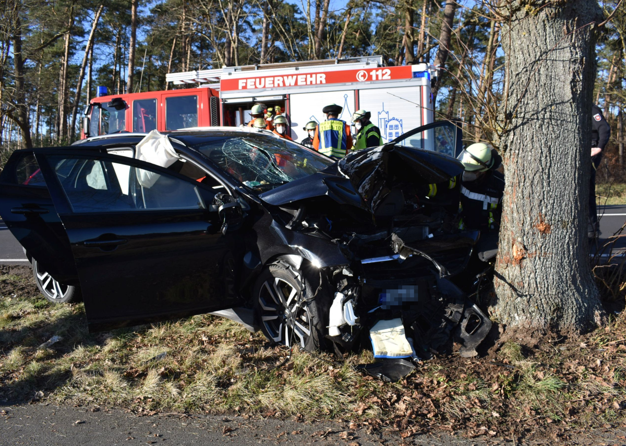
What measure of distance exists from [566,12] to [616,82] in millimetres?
20359

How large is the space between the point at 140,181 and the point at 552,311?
10.4 ft

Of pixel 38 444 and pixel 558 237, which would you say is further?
pixel 558 237

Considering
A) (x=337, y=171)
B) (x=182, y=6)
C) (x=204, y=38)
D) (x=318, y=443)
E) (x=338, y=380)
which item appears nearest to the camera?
(x=318, y=443)

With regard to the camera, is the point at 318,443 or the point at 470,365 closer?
the point at 318,443

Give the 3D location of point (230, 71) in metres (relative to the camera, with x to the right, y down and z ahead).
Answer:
(-1.81, -3.35, 11.20)

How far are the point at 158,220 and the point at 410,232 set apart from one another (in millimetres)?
2054

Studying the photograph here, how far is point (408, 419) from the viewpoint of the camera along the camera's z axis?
288 centimetres

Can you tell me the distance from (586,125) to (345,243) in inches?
75.5

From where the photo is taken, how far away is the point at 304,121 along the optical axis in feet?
34.7

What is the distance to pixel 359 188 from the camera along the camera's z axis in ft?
13.8

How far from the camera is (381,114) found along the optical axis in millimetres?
10148

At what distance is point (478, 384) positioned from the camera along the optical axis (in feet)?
10.3

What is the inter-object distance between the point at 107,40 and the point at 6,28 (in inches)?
710

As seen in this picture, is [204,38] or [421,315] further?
[204,38]

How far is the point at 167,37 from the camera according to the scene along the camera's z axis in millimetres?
24391

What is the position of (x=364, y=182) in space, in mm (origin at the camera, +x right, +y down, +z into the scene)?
(438, -339, 4273)

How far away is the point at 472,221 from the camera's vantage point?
4875 mm

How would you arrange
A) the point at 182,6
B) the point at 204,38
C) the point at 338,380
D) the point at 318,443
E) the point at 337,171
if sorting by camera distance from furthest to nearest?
the point at 204,38 → the point at 182,6 → the point at 337,171 → the point at 338,380 → the point at 318,443

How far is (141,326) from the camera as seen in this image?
4438mm

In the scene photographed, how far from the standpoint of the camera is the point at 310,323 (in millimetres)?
3574

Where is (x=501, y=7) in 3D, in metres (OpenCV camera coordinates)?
(1.32, -1.52, 3.56)

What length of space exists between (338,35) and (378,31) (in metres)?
2.72
